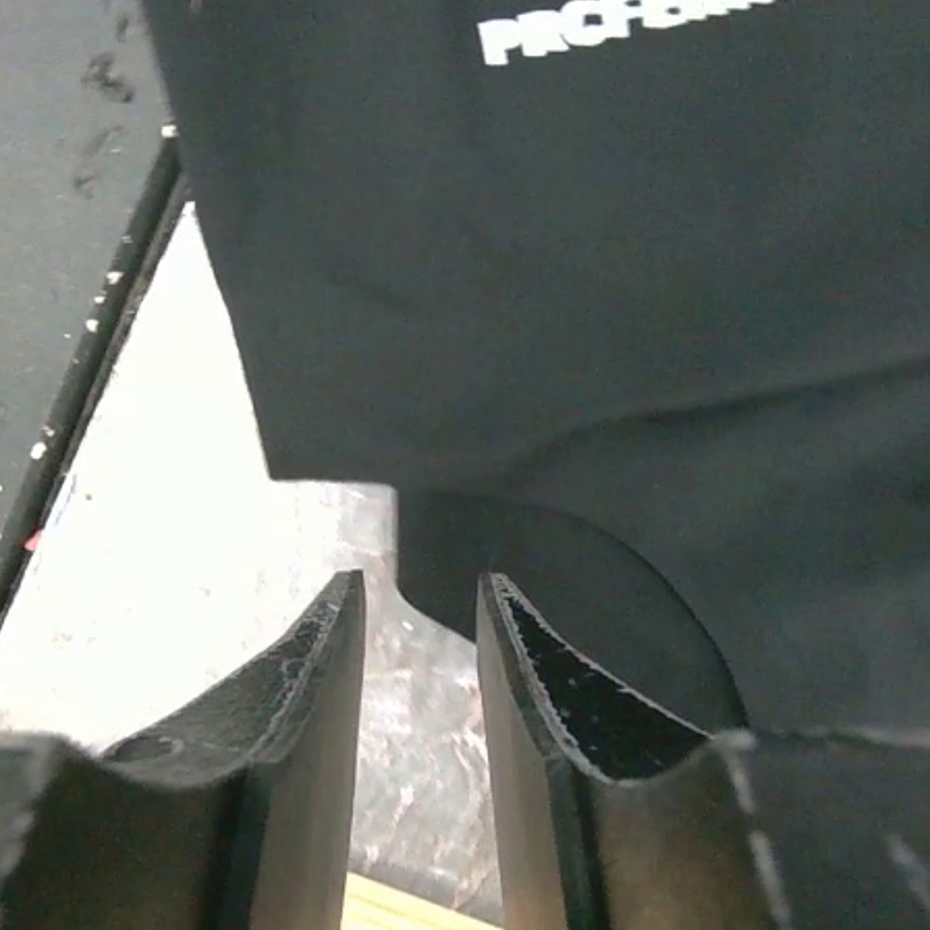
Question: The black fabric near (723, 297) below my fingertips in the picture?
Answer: No.

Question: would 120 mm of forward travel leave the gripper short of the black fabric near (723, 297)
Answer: No

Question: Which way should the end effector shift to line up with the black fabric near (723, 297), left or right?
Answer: Right for the black fabric near (723, 297).

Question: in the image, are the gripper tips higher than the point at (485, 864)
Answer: Yes.

